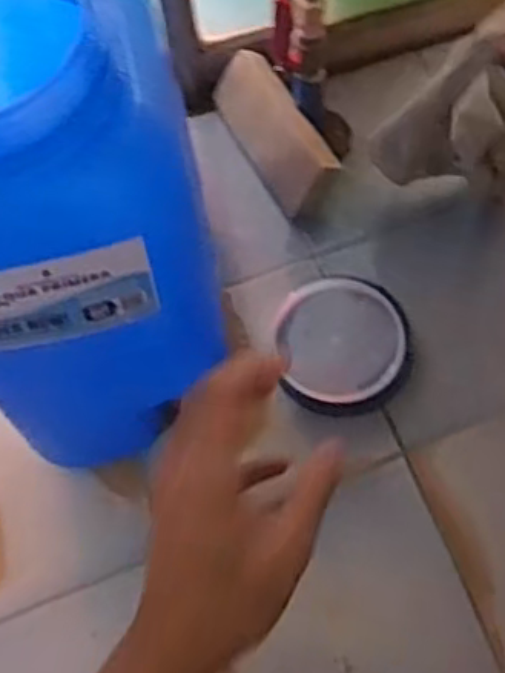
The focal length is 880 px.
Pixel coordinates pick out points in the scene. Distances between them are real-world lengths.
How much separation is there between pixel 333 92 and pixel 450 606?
49.4 cm

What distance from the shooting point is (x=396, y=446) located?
72.3cm

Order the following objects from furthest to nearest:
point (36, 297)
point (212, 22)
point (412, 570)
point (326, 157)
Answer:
1. point (212, 22)
2. point (326, 157)
3. point (412, 570)
4. point (36, 297)

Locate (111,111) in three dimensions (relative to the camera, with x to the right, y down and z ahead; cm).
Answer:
(-6.4, -10.4, 40.4)

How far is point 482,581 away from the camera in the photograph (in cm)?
68.3

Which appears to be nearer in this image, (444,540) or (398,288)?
(444,540)

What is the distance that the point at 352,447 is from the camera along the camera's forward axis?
0.727 m

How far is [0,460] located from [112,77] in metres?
0.431

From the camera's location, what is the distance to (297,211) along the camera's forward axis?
80.9 cm

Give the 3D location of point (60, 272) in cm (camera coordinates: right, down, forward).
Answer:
(-9.6, -3.4, 46.0)

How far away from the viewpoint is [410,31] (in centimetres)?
83.0

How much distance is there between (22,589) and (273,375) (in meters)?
0.337

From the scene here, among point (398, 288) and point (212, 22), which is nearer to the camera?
point (398, 288)

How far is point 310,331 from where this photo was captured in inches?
29.28

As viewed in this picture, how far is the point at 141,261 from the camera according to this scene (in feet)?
1.545

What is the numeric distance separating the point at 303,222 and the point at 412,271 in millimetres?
113

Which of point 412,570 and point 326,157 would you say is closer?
point 412,570

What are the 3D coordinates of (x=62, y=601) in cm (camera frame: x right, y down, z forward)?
(-13.3, 18.6, 67.5)

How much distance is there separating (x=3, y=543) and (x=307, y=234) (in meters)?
0.364

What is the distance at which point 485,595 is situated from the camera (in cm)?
67.6

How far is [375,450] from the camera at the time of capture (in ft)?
2.371

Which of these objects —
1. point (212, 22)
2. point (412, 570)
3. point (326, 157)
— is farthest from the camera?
point (212, 22)

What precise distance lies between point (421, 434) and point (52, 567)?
303mm
